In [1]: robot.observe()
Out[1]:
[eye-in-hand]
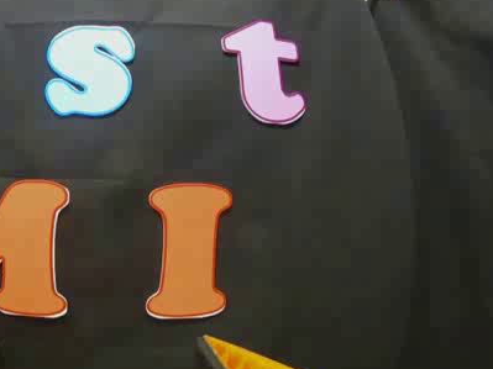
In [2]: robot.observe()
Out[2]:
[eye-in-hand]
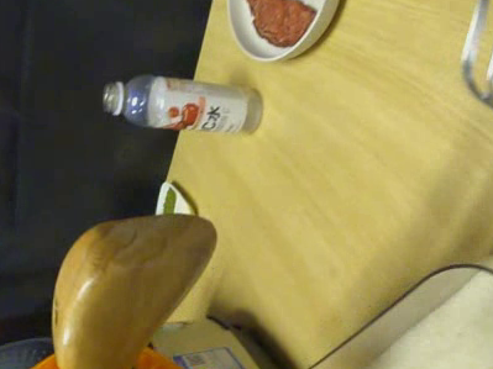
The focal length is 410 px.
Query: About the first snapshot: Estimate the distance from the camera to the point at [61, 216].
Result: About 67.7 cm
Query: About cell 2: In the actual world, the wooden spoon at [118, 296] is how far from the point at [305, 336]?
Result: About 37.9 cm
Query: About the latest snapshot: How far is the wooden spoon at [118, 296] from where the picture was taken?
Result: About 8.7 cm
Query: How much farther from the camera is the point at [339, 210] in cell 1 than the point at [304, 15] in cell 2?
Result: 47.4 cm
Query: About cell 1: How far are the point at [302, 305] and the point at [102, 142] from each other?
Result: About 56.4 cm
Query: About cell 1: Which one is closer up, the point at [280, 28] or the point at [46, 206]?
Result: The point at [46, 206]
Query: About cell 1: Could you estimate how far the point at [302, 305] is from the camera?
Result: About 80.7 cm
